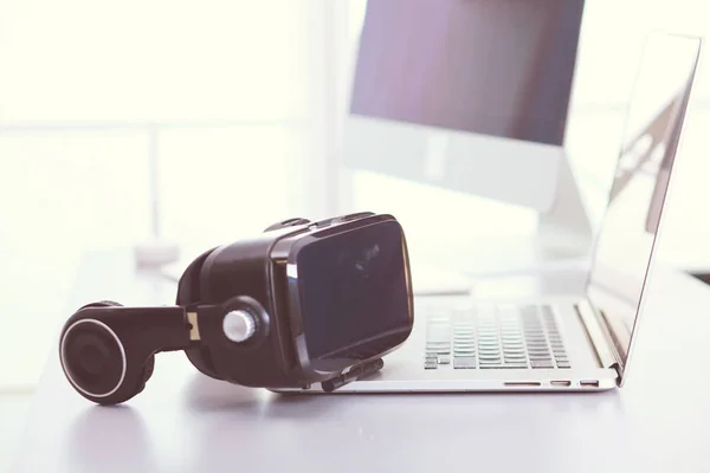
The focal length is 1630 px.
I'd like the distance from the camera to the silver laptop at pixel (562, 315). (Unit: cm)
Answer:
125.4 centimetres
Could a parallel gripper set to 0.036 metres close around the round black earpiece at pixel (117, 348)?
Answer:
no
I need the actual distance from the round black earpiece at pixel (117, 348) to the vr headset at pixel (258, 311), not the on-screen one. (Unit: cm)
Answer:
11.2 centimetres
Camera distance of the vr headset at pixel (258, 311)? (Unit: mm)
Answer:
1016 millimetres
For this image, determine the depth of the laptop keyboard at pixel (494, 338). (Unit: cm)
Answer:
117.6 centimetres
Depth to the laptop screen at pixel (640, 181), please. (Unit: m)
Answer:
1.238 metres
